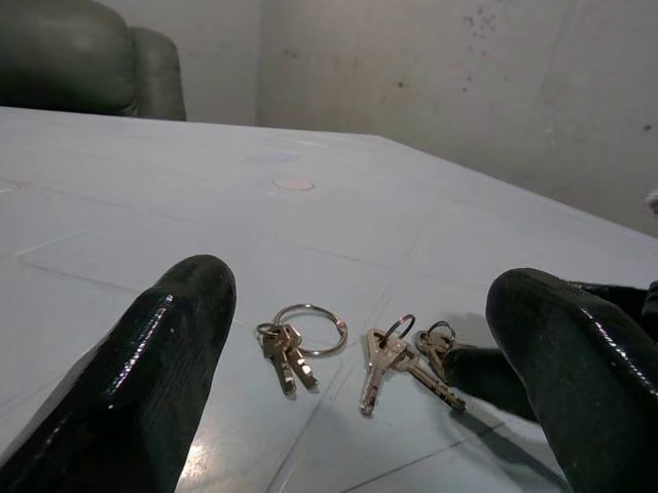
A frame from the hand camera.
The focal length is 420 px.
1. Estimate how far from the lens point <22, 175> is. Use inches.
Approximately 16 inches
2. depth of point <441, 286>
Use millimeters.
Approximately 312 millimeters
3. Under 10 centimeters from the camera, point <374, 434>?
No
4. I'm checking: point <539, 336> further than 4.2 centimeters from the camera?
Yes
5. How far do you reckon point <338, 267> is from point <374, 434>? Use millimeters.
Approximately 153 millimeters
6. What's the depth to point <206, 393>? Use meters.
Approximately 0.08 meters
